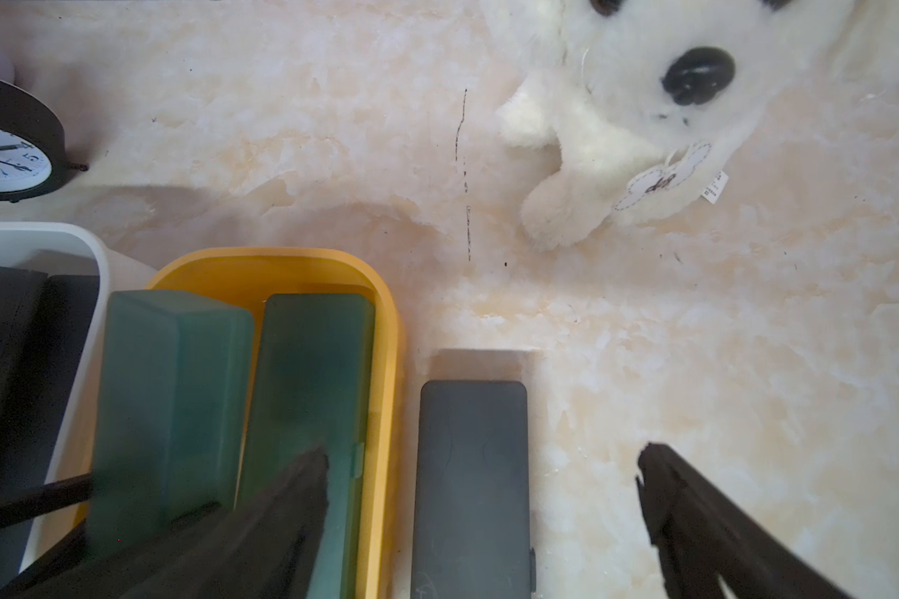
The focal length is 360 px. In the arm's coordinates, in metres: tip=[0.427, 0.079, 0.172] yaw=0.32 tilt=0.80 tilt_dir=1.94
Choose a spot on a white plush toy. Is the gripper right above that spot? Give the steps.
White plush toy: pixel (684, 68)
Going straight down, the gripper lands at: (492, 438)
Error right in the image ~ 0.063 m
Error up in the image ~ 0.110 m
Image right, in the arm's axes = (cos(yaw), sin(yaw)) = (cos(0.32), sin(0.32)) = (0.949, 0.315)
Image up, in the arm's axes = (-sin(yaw), cos(yaw)) = (-0.315, 0.949)
Move = error right * image right + error up * image up = 0.063 * (0.949, 0.315) + 0.110 * (-0.315, 0.949) = (0.025, 0.124) m
New position = tip + move = (0.427, 0.079) + (0.025, 0.124) = (0.452, 0.203) m
Length of the move = sqrt(0.025**2 + 0.124**2) = 0.126 m
Lined up (within 0.02 m)? 0.126 >= 0.02, so no
